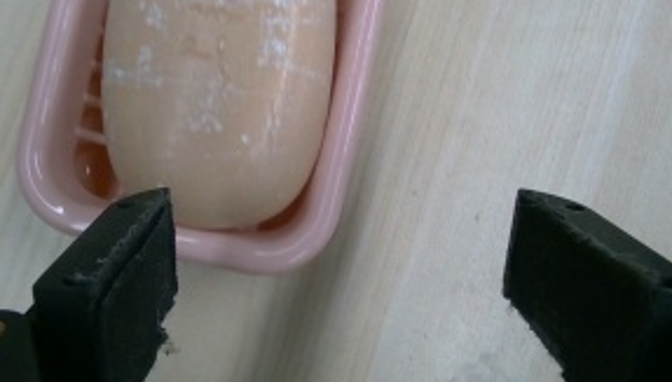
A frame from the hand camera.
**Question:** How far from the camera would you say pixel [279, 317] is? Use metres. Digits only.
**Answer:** 0.158

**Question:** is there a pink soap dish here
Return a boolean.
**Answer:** true

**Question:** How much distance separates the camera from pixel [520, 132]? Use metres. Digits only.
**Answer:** 0.166

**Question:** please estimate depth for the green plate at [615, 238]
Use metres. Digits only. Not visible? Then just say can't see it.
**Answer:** can't see it

